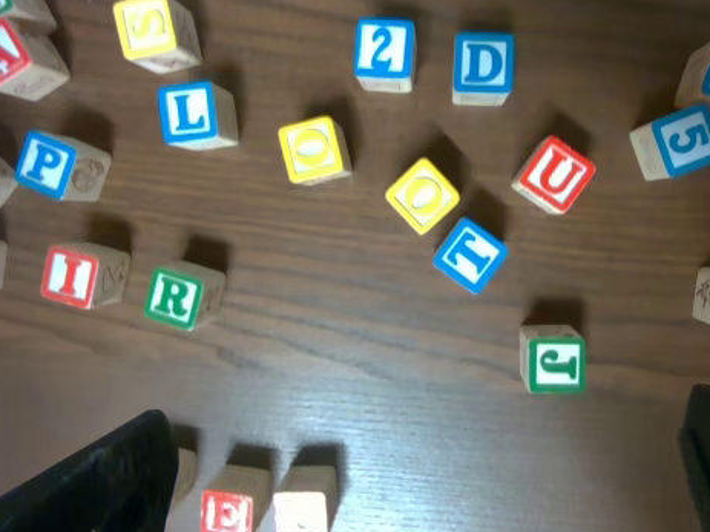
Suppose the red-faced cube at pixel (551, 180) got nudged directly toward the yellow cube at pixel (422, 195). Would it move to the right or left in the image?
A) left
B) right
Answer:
A) left
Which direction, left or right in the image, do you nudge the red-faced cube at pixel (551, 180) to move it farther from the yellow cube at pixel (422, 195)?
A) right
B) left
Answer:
A) right
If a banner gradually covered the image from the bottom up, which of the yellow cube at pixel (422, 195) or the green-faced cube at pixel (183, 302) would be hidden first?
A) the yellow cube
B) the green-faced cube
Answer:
B) the green-faced cube
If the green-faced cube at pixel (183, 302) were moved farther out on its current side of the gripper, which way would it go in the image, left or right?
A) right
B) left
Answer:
B) left
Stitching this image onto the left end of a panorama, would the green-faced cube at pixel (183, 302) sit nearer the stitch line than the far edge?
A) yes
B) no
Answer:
B) no
